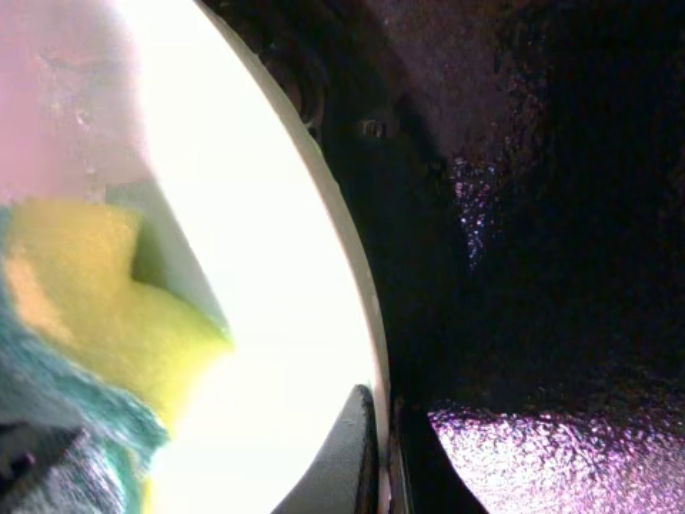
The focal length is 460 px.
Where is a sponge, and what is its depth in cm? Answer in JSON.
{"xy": [83, 350], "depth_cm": 10.0}
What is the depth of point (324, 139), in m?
0.089
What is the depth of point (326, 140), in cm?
8.9
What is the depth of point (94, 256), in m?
0.106
